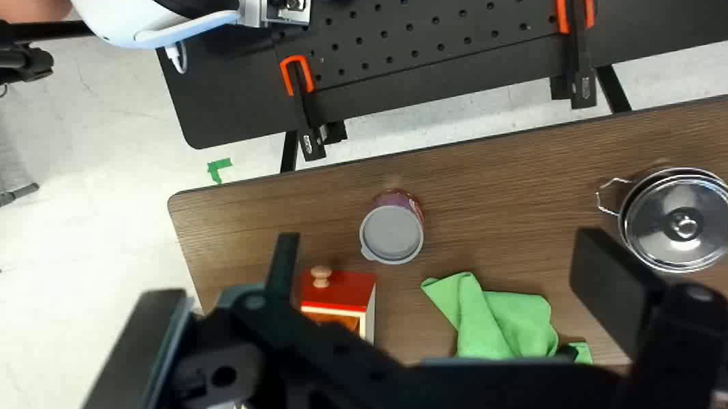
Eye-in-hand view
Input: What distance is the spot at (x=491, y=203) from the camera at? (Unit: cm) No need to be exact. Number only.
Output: 55
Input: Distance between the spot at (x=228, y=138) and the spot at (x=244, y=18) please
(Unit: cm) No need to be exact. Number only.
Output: 16
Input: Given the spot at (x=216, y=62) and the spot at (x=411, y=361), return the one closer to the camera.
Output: spot at (x=216, y=62)
